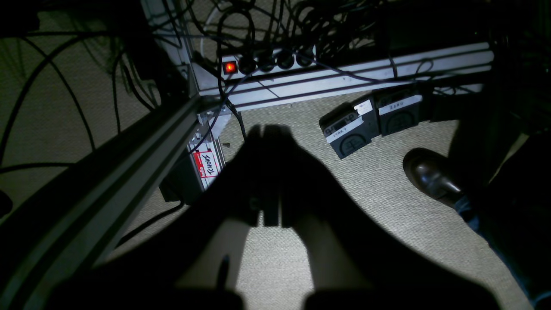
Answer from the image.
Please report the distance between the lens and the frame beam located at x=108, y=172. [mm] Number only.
233
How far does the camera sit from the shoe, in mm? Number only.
636
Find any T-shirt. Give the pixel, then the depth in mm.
Not in the image
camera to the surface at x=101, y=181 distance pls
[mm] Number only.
221
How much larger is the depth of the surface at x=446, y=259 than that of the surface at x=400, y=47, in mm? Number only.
407
